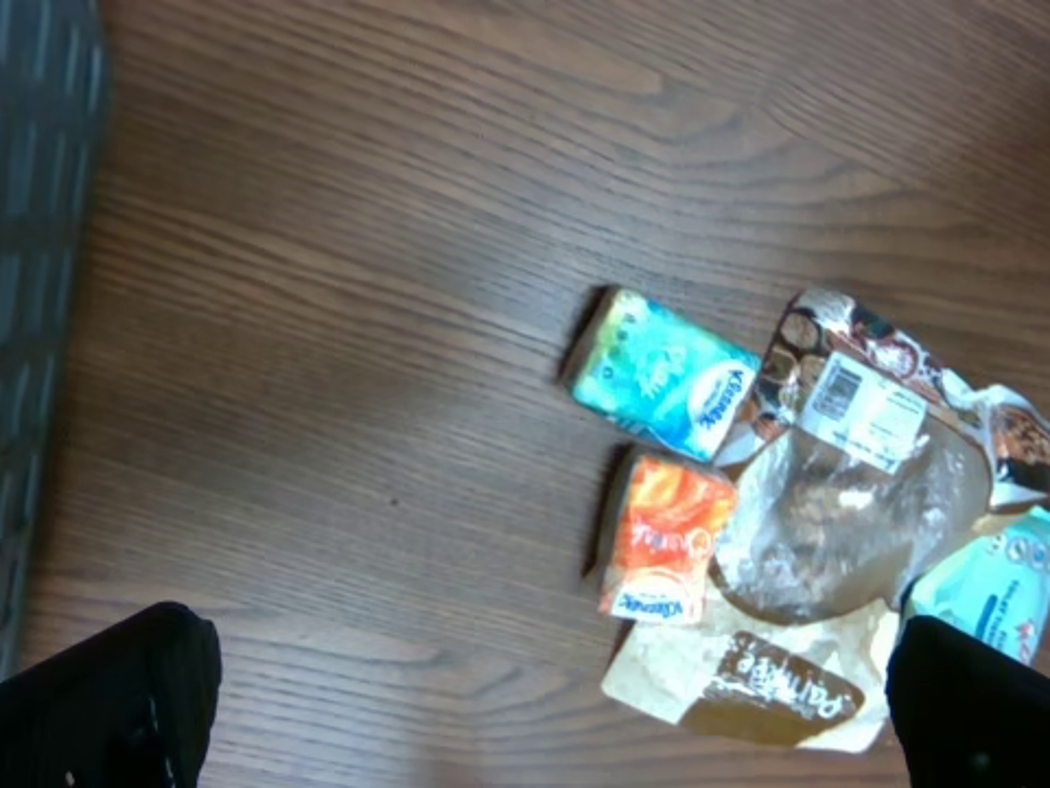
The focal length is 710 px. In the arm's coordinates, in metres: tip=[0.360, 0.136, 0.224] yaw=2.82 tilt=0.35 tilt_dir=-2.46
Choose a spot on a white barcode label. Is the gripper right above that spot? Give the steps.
White barcode label: at (862, 414)
Going straight down, the gripper lands at: (446, 387)
Gap right in the picture ≈ 0.187 m
Gap up in the picture ≈ -0.010 m
Picture right, in the arm's axes = (cos(yaw), sin(yaw)) = (cos(2.82), sin(2.82)) = (-0.949, 0.316)
Picture up, in the arm's axes = (-sin(yaw), cos(yaw)) = (-0.316, -0.949)
Move = gap right * picture right + gap up * picture up = 0.187 * (-0.949, 0.316) + (-0.010) * (-0.316, -0.949) = (-0.174, 0.069) m
New position = tip + move = (0.360, 0.136) + (-0.174, 0.069) = (0.186, 0.205) m
Distance to move = sqrt((-0.174)^2 + 0.069^2) = 0.187 m
Lined up (within 0.02 m)? 0.187 >= 0.02, so no
